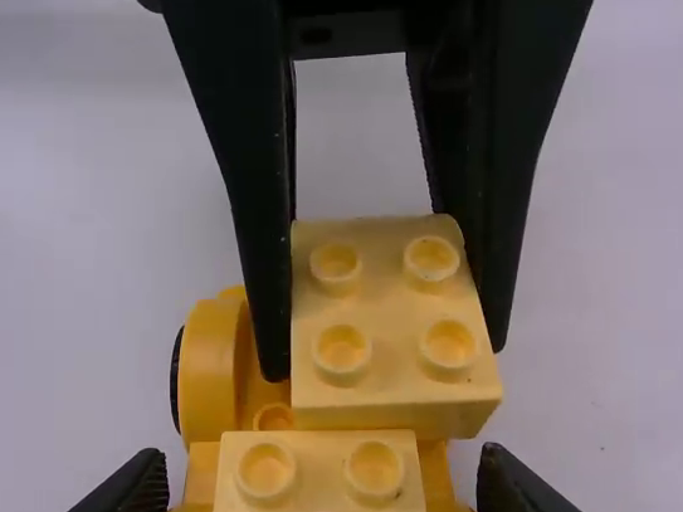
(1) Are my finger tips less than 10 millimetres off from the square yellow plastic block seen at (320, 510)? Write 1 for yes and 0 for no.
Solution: 0
